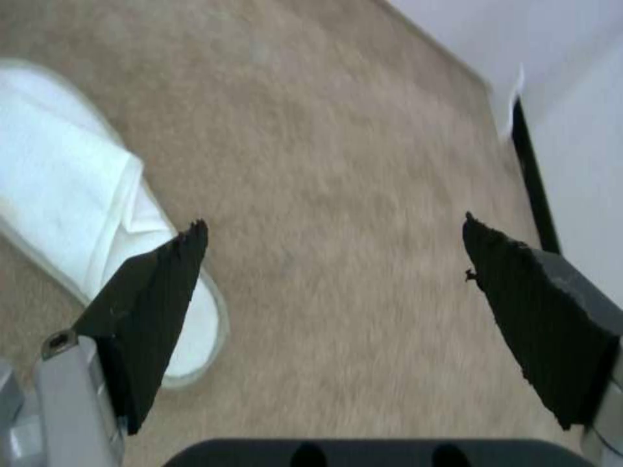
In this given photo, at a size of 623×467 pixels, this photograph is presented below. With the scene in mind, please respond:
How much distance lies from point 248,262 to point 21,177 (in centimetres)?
21.8

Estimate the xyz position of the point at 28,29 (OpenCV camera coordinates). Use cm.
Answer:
(-28.4, -15.2, 31.1)

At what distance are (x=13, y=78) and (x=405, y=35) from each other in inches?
30.44

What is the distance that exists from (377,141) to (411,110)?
15.3 cm

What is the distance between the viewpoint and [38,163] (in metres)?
0.260

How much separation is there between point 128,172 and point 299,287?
22.5 cm

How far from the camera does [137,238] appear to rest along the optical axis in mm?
304

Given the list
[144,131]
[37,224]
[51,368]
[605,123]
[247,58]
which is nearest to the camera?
[51,368]

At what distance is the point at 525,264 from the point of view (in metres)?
0.095

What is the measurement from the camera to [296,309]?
412 millimetres

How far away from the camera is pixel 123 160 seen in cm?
28.7

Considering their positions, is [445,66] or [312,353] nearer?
[312,353]

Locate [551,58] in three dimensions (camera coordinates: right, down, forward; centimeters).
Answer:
(69.5, -38.6, 92.0)

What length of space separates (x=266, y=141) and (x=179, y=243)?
0.374 metres

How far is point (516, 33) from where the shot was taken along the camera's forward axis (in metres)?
0.839

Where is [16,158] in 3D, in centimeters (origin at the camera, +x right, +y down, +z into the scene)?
(-24.1, -4.6, 25.3)

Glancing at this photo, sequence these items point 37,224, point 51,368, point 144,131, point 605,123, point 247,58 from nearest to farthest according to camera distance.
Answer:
point 51,368 → point 37,224 → point 144,131 → point 247,58 → point 605,123

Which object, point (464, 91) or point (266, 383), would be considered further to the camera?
point (464, 91)

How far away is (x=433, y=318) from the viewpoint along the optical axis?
55.4 centimetres

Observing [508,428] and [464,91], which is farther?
[464,91]

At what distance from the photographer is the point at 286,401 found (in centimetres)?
37.0

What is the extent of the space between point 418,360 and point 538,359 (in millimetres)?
450

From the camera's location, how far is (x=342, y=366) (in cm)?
43.3
